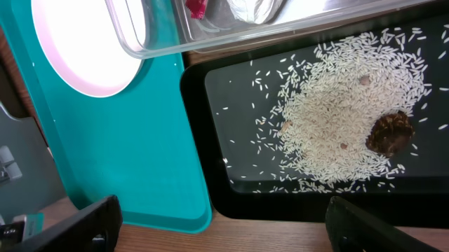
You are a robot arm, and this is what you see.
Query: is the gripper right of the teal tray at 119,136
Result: Yes
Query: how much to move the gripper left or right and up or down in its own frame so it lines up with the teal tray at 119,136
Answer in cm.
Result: 16.2 centimetres left, 9.1 centimetres down
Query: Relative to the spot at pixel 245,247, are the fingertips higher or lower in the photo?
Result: Higher
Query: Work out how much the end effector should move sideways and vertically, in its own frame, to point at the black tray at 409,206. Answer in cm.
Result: 18.8 centimetres right, 9.9 centimetres down
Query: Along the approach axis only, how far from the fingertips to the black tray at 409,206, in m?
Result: 0.102 metres
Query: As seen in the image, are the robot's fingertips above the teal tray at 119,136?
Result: No
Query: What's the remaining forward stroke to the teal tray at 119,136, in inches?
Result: 9.5 inches
